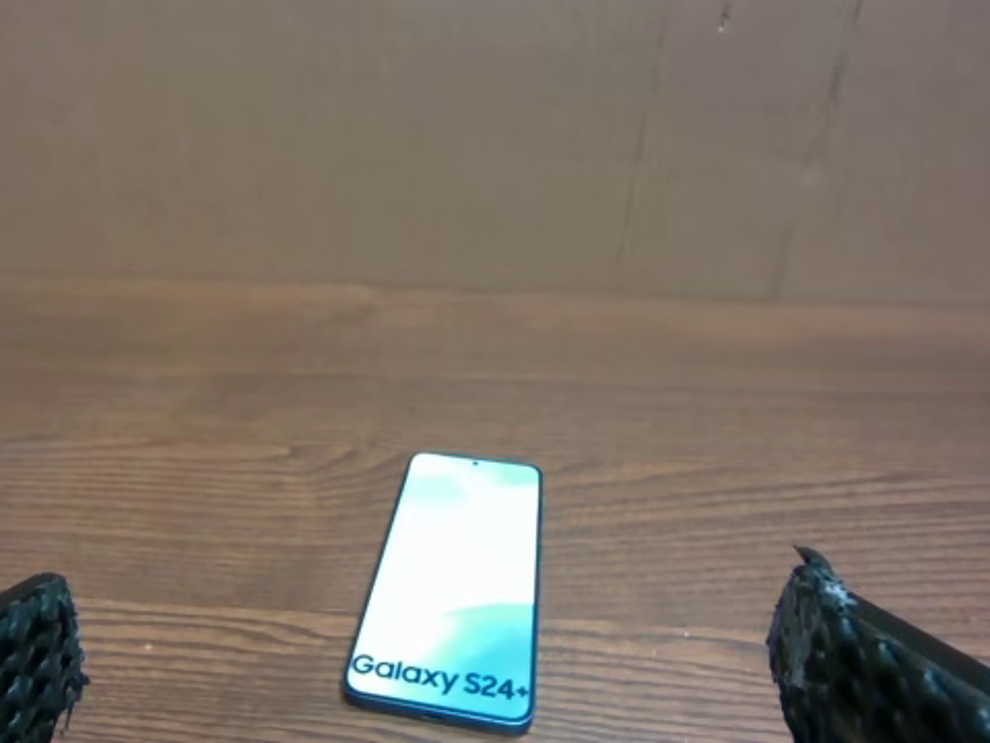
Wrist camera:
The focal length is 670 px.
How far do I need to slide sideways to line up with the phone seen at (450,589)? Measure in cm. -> right: 2.1 cm
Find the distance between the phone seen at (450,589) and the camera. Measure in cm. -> about 30.1 cm
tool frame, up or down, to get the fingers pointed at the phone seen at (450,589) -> down
